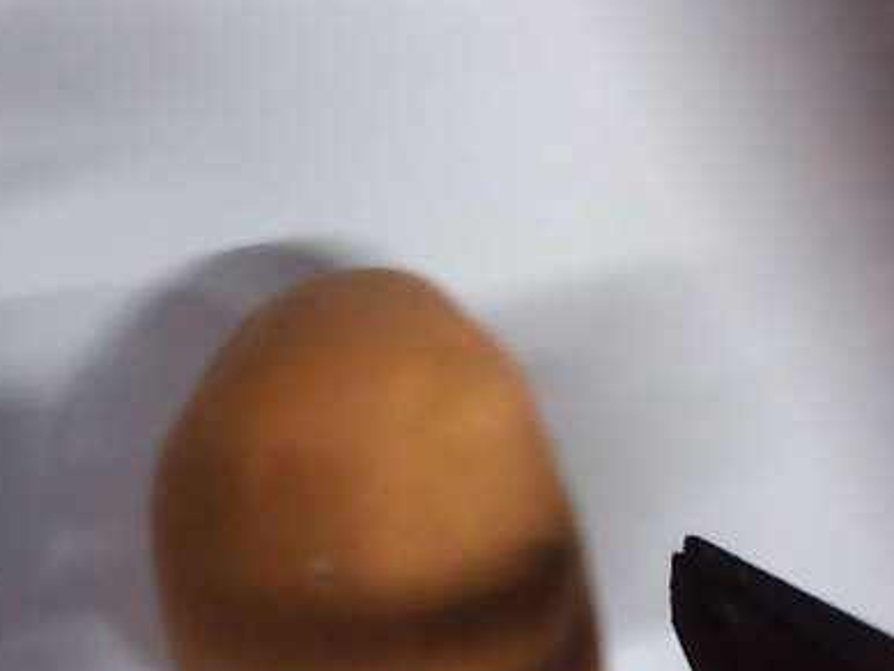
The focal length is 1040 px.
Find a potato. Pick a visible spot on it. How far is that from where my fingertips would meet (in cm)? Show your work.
Where the fingertips would meet: at (331, 577), depth ≈ 13.3 cm
Potato: at (373, 594), depth ≈ 12.9 cm
Forward = object depth - fingertip depth = 12.9 - 13.3 = -0.4 cm
Right of the fingertips ≈ 0.5 cm
Down from the fingertips ≈ 0.1 cm
Distance = √(forward² + right² + down²) = √((-0.4)² + 0.5² + 0.1²) = 0.6 cm
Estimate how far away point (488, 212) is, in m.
0.214
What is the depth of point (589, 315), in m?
0.214
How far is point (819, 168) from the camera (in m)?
0.227
